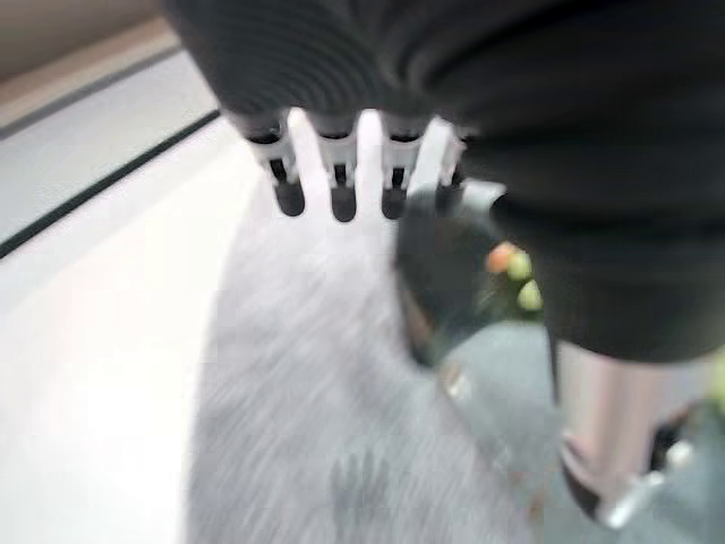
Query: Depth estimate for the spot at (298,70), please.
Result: Approximately 0.06 meters.
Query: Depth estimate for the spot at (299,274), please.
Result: Approximately 0.80 meters.
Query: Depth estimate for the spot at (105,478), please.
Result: Approximately 0.57 meters.
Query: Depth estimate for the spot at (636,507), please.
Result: Approximately 0.21 meters.
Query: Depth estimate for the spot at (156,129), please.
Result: Approximately 1.00 meters.
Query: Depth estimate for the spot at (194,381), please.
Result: Approximately 0.66 meters.
